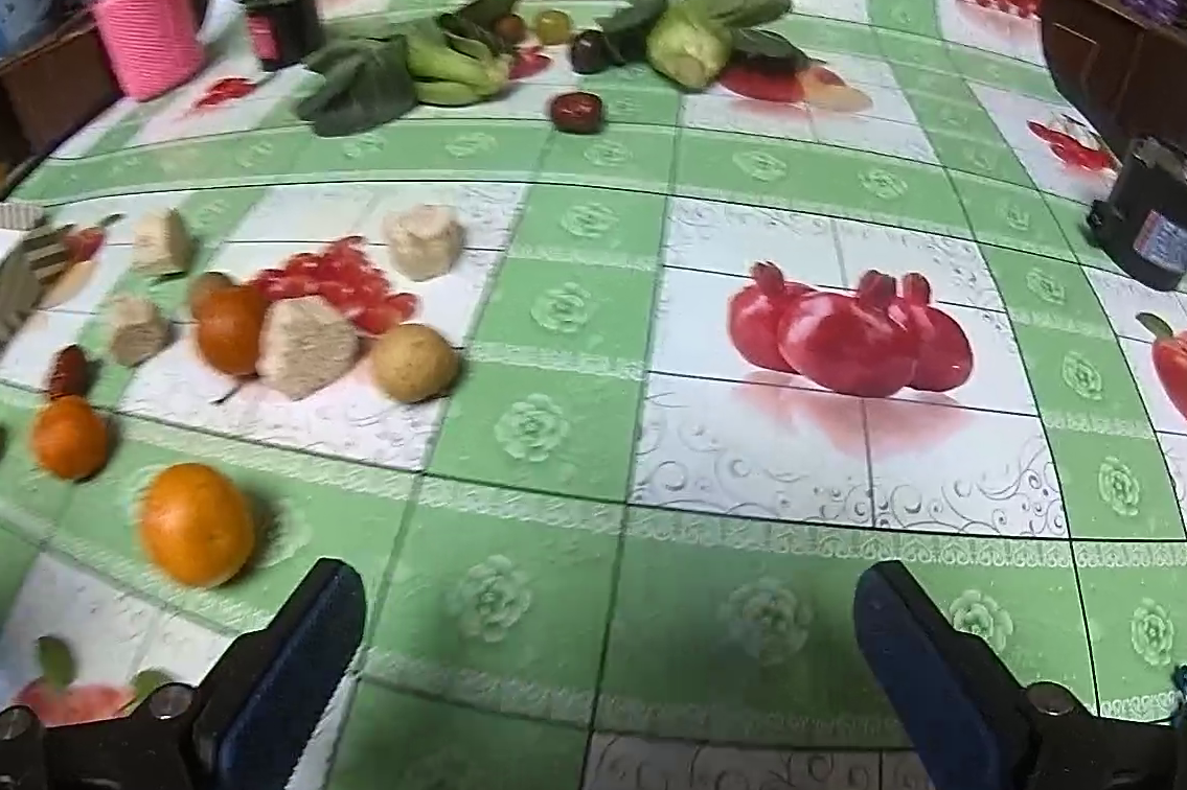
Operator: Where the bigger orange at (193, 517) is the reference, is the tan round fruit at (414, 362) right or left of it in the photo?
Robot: right
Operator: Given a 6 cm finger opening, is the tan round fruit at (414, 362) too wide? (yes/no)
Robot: no
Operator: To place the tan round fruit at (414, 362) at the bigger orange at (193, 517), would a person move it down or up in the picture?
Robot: down
